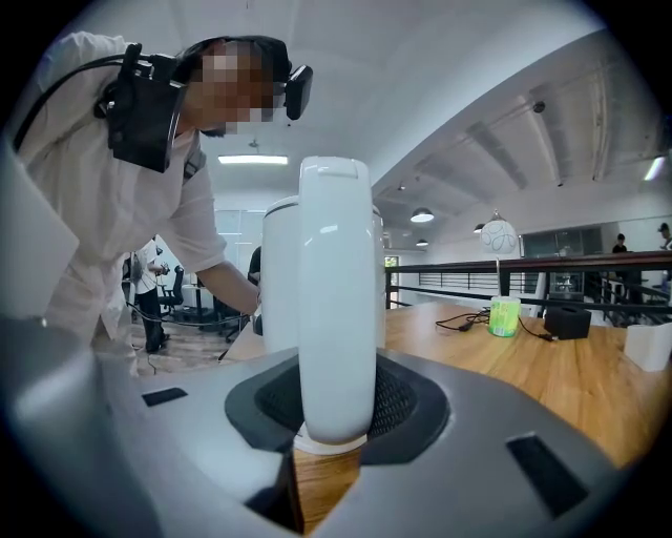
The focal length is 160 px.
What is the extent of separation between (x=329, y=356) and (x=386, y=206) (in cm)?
567.0

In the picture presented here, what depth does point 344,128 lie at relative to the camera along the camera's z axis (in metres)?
2.43

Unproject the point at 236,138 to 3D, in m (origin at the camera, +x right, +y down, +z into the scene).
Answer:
(-1.946, -2.541, 2.239)

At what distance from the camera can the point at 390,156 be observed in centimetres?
164.9

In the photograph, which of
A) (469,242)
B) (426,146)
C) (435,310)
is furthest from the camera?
(469,242)

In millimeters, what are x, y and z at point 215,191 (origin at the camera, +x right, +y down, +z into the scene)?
(-2897, -1847, 3016)

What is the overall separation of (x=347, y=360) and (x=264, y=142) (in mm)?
3871

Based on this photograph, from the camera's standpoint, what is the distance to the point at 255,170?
300.7 cm

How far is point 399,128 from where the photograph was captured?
1423 millimetres

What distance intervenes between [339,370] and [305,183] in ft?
0.29

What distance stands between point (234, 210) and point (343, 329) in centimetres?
416.0

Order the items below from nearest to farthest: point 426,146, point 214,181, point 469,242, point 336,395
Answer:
point 336,395
point 426,146
point 214,181
point 469,242

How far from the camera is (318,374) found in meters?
0.07

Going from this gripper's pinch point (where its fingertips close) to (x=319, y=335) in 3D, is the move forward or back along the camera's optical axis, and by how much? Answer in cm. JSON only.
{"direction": "back", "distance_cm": 4.1}

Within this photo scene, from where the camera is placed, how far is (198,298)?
211.2 centimetres

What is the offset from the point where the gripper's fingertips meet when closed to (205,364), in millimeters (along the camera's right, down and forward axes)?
(-1370, 942, 1111)

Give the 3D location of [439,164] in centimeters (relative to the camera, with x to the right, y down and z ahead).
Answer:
(240.3, -245.6, 293.4)

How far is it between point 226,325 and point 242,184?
3135 millimetres

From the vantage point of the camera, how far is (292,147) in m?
2.79

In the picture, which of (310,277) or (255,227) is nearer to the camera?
(310,277)

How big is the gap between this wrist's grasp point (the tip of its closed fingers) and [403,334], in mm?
421

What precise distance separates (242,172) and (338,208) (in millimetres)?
4194

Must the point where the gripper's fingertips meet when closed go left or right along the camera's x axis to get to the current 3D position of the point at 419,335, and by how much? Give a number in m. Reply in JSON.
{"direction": "right", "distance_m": 0.251}

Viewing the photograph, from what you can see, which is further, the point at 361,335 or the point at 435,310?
the point at 435,310

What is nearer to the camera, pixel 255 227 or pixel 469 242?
pixel 255 227

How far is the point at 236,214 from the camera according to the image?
312.4 centimetres

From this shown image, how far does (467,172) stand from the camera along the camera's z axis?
2.97 m
